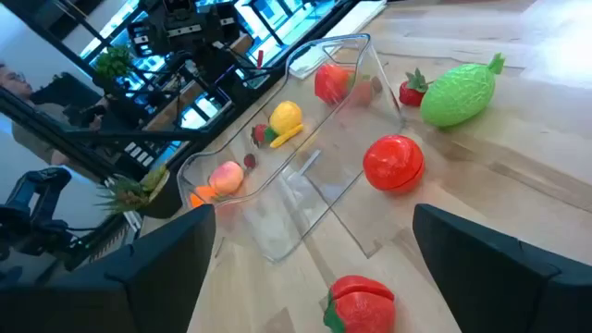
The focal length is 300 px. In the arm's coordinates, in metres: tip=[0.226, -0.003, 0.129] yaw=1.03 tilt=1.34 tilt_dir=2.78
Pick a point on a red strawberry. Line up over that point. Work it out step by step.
Red strawberry: pixel (413, 87)
Spot straight below the gripper: below the picture
Offset right in the picture ~ 0.063 m
Offset up in the picture ~ 0.242 m
Picture right, in the arm's axes = (cos(yaw), sin(yaw)) = (cos(1.03), sin(1.03)) = (0.515, 0.857)
Picture up, in the arm's axes = (-sin(yaw), cos(yaw)) = (-0.857, 0.515)
Move = offset right * picture right + offset up * picture up = 0.063 * (0.515, 0.857) + 0.242 * (-0.857, 0.515) = (-0.175, 0.179) m
Goal = tip + move = (0.226, -0.003) + (-0.175, 0.179) = (0.051, 0.176) m
Distance to move = sqrt((-0.175)**2 + 0.179**2) = 0.250 m
Lined up to begin with (within 0.02 m)? 0.250 >= 0.02, so no
